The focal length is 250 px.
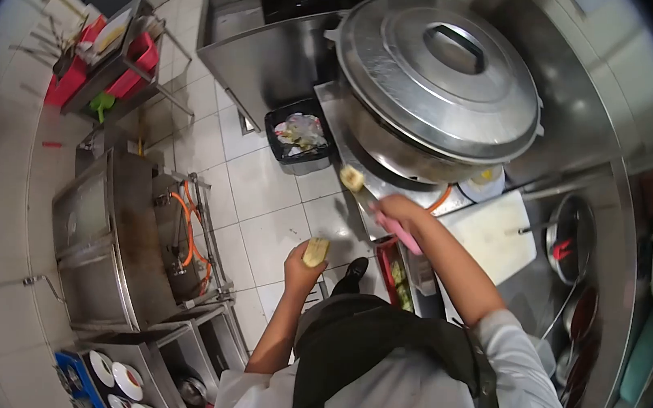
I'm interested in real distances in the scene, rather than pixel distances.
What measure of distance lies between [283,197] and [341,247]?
1.432 ft

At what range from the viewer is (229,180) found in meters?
1.451

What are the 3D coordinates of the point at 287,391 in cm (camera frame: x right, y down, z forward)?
(-3.7, 18.6, 19.4)

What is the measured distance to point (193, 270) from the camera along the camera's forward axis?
4.477 ft

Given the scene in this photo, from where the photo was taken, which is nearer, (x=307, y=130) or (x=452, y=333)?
(x=452, y=333)

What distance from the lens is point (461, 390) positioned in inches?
6.35

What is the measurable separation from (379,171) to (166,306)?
904 mm

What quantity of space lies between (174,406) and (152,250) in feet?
1.975

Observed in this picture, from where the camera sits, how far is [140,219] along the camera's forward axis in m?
0.744

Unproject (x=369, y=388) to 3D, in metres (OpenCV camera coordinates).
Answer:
(0.043, 0.176, 0.189)

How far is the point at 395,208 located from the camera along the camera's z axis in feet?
1.440

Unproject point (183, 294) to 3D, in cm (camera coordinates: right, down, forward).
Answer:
(-89.8, 56.2, 131.1)

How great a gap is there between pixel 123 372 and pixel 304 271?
0.798m

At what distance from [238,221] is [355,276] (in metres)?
0.745

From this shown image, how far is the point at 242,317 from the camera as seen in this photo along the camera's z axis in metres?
1.328

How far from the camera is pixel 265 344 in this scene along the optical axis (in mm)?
397

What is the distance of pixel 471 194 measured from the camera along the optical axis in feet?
2.460

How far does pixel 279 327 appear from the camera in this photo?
416mm

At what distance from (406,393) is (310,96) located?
1.149 m
